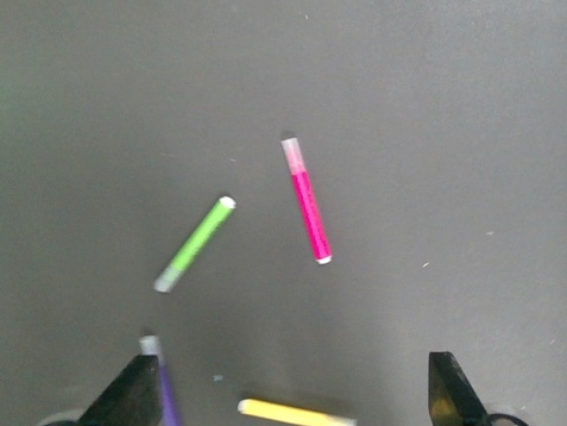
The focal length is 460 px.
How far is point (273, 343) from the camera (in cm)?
51.8
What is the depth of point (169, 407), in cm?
54.9
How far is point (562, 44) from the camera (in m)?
0.421
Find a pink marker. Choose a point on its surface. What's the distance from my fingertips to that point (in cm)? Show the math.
Where the fingertips would meet: pixel (296, 384), depth ≈ 16.4 cm
Pink marker: pixel (307, 201), depth ≈ 47.4 cm
Forward = object depth - fingertip depth = 47.4 - 16.4 = 31.0 cm
Right of the fingertips ≈ -0.9 cm
Down from the fingertips ≈ -7.1 cm
Distance = √(forward² + right² + down²) = √(31.0² + (-0.9)² + (-7.1)²) = 31.8 cm
